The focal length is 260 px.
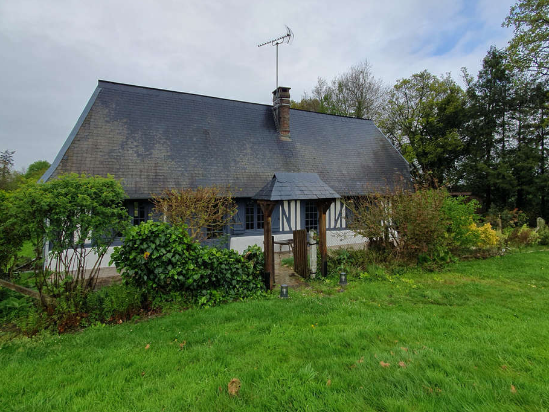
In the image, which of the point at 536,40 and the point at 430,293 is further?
the point at 536,40

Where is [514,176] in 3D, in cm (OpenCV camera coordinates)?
(1383, -172, 1511)

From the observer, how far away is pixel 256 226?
1004 cm

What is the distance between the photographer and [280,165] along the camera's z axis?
11052 mm

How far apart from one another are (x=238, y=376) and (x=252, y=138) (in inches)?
391

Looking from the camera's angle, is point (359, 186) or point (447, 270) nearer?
point (447, 270)

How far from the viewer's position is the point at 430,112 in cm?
1809

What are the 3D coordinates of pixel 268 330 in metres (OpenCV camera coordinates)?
(-0.08, 1.59, 3.47)

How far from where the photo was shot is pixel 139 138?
9.32 metres

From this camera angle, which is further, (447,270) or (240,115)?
(240,115)

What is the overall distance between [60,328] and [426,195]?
7.87 metres

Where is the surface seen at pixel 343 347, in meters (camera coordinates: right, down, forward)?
(0.75, 1.53, 2.94)

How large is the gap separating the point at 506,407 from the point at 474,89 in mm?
21064

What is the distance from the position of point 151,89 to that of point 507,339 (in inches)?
484

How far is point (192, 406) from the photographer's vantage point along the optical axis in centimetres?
207

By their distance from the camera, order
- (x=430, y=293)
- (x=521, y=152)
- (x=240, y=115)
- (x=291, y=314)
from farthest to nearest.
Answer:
(x=521, y=152)
(x=240, y=115)
(x=430, y=293)
(x=291, y=314)

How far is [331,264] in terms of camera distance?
6.68m

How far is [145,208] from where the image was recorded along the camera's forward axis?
847 centimetres

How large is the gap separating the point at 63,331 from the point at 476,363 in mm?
4821

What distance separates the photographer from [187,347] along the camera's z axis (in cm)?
308

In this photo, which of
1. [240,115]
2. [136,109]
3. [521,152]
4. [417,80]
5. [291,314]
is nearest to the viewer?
[291,314]

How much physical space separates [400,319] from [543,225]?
1157cm

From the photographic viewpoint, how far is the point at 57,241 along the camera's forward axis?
150 inches
